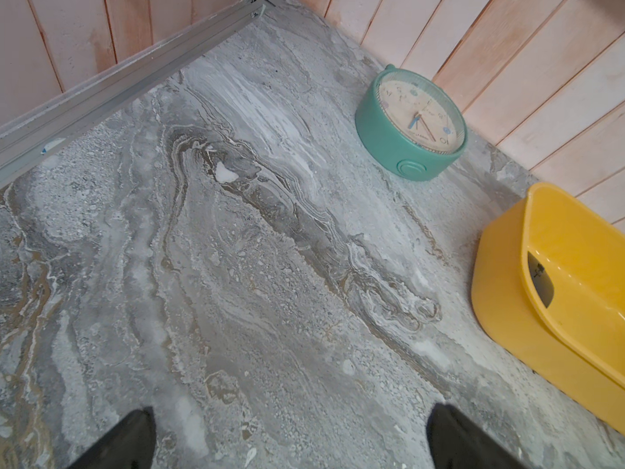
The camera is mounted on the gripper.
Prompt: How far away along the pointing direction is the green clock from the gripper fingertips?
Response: 28.5 centimetres

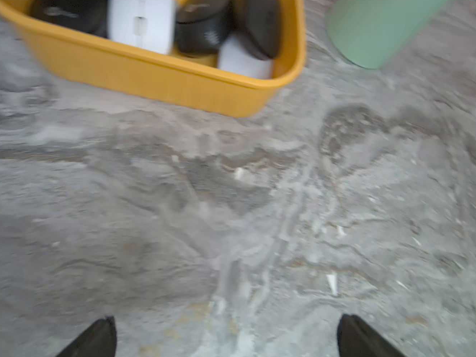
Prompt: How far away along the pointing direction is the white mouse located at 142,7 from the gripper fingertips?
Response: 16.8 centimetres

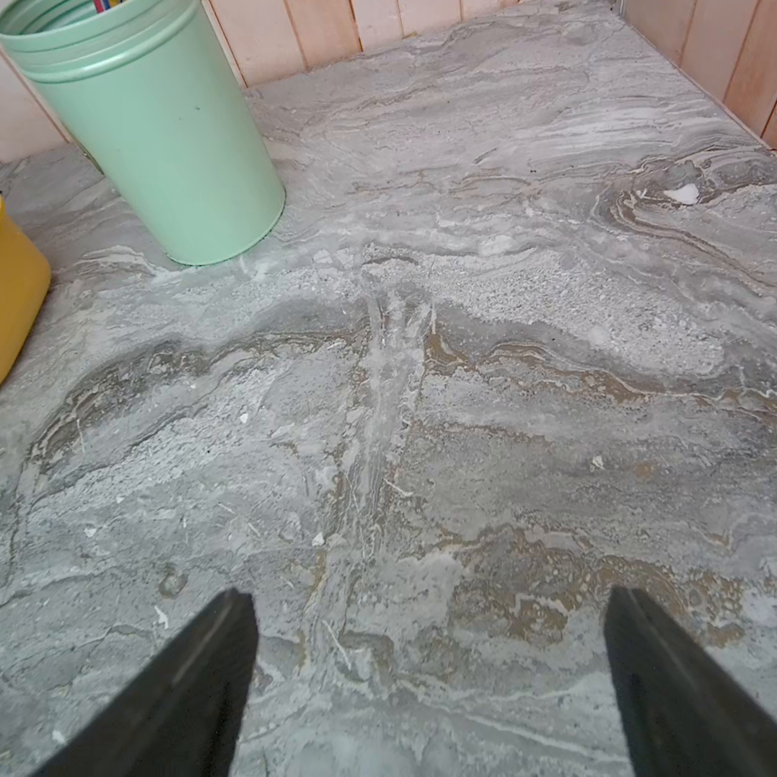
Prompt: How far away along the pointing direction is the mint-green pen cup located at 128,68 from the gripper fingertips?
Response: 24.1 centimetres

